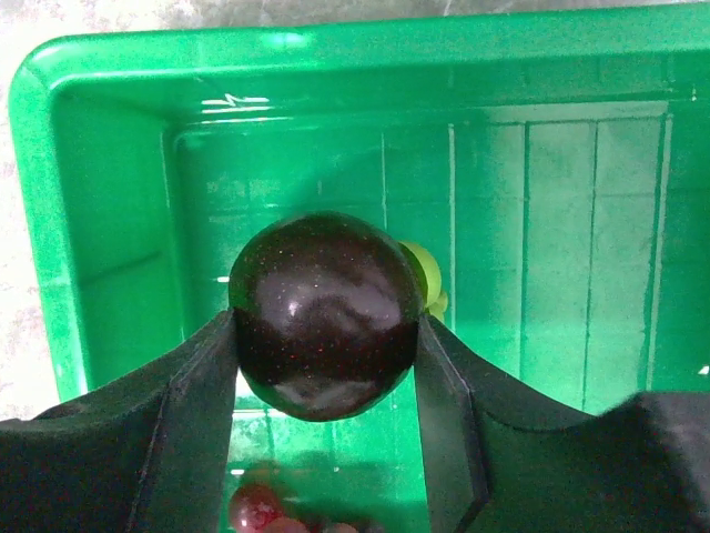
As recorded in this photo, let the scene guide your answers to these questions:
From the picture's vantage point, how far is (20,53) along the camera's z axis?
0.576ft

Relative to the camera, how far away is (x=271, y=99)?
14.9 centimetres

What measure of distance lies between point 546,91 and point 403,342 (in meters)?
0.093

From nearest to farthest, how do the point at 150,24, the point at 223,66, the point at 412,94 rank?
the point at 223,66 < the point at 412,94 < the point at 150,24

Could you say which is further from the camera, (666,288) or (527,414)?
(666,288)

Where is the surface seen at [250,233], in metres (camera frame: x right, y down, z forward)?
(-0.041, -0.013, 0.186)

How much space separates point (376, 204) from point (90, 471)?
0.459 ft

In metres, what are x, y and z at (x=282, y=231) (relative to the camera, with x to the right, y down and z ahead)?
(-0.021, -0.010, 0.138)

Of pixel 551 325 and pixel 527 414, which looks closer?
pixel 527 414

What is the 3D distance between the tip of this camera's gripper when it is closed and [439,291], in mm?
56

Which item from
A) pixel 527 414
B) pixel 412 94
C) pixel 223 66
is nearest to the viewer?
pixel 527 414

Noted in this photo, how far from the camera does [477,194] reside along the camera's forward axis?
7.17 inches

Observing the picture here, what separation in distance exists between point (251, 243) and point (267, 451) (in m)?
0.105

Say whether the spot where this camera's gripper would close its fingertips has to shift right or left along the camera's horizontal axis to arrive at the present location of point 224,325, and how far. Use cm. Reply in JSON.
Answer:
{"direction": "left", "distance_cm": 2.8}

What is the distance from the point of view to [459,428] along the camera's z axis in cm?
9.1

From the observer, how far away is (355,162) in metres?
0.180

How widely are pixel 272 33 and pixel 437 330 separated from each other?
0.277 ft

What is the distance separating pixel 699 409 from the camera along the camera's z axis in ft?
0.113

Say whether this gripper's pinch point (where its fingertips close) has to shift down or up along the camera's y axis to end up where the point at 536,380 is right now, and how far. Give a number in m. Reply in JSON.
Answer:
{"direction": "down", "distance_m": 0.028}

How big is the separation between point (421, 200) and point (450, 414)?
10.1cm

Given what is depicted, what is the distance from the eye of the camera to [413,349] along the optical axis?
0.139 metres

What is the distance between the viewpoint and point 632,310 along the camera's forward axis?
190mm

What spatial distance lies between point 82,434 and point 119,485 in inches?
0.54

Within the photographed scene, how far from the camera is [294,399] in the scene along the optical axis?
13.5cm

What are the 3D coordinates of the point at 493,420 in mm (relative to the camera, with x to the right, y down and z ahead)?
(20, 22, 71)

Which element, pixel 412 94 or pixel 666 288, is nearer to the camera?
pixel 412 94

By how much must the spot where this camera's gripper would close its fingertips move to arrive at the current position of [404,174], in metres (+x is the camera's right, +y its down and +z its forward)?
(0.025, -0.052, 0.032)
